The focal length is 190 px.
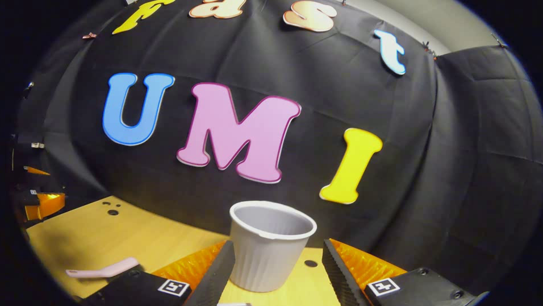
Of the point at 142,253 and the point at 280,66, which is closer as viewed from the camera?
the point at 142,253

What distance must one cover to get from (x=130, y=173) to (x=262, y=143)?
0.556m

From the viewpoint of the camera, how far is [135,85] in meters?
0.515

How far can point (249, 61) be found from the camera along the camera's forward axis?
1.889ft

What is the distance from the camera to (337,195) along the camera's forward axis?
2.240 ft

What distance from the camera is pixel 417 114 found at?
711 mm

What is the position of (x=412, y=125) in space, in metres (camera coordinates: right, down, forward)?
(0.700, -0.171, 0.707)

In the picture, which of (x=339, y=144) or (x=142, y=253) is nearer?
(x=142, y=253)

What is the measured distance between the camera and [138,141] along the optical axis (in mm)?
560

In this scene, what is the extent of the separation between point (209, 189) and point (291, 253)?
401mm

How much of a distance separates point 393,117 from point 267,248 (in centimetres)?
79.6

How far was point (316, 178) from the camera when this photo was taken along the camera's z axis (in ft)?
2.199

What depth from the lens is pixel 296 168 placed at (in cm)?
65.2

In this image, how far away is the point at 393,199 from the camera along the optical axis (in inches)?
28.19

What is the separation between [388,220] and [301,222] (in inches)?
22.57

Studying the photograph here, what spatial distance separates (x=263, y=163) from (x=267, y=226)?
0.794 feet

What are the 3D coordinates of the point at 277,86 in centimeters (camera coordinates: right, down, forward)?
(1.9, -26.5, 60.4)

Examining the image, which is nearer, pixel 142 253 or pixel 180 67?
pixel 142 253

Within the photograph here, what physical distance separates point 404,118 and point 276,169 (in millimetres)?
687

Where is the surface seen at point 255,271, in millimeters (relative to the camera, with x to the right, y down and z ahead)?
(-41, 320, 352)

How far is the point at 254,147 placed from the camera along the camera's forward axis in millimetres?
614
